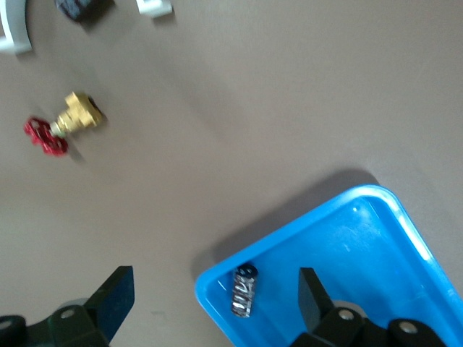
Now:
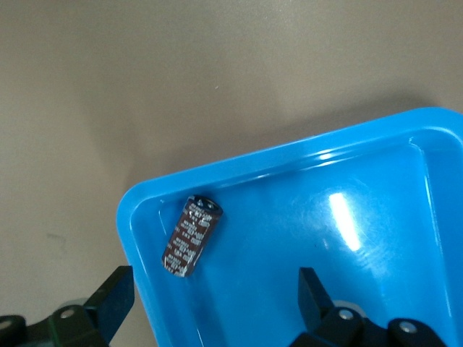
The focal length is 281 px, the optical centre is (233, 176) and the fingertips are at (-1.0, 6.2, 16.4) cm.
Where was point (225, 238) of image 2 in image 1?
[265, 284]
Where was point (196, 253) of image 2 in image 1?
[251, 301]
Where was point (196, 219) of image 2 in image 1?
[244, 283]
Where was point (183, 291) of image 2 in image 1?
[251, 325]
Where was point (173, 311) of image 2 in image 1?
[249, 338]
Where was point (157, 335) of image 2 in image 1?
out of view
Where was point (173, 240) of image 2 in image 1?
[234, 298]
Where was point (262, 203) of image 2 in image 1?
[280, 258]
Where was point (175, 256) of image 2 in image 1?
[238, 307]
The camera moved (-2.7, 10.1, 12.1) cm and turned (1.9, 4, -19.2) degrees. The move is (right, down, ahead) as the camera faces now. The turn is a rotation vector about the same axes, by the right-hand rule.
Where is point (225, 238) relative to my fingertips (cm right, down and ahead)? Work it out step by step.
Same point in image 1: (265, 284)
Lens distortion: small
Corrected for the turn = (265, 284) rotated by (-1.9, -4, 19.2) degrees = (207, 296)
Shift in y = 296 − 238 = 58 px
Pixels from centre = 296 − 176 = 120 px
Depth = (focal length × move down − pixels from centre × move ahead) / shift = (281 × 10.1 − 120 × 12.1) / 58 = (2838.1 − 1452) / 58 = 1386.1 / 58 = 23.9 cm
Right of the camera = (x − centre x) × depth / focal length = (225 − 233) × 23.9 / 281 = -0.7 cm
Down from the camera = (y − centre y) × depth / focal length = (238 − 176) × 23.9 / 281 = 5.3 cm
Offset = (right, down, depth) − fingertips = (-0.7, 5.3, 23.9) − (-1.0, 6.2, 16.4) = (0.3, -0.9, 7.5) cm
Between the fingers? no
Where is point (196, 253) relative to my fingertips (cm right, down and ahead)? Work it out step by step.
Same point in image 1: (251, 301)
Lens distortion: small
Corrected for the turn = (251, 301) rotated by (-1.9, -4, 19.2) degrees = (187, 308)
Shift in y = 308 − 253 = 55 px
Pixels from centre = 308 − 176 = 132 px
Depth = (focal length × move down − pixels from centre × move ahead) / shift = (281 × 10.1 − 132 × 12.1) / 55 = (2838.1 − 1597.2) / 55 = 1240.9 / 55 = 22.6 cm
Right of the camera = (x − centre x) × depth / focal length = (196 − 233) × 22.6 / 281 = -3.0 cm
Down from the camera = (y − centre y) × depth / focal length = (253 − 176) × 22.6 / 281 = 6.2 cm
Offset = (right, down, depth) − fingertips = (-3.0, 6.2, 22.6) − (-1.0, 6.2, 16.4) = (-2.0, 0.0, 6.2) cm
Between the fingers? no
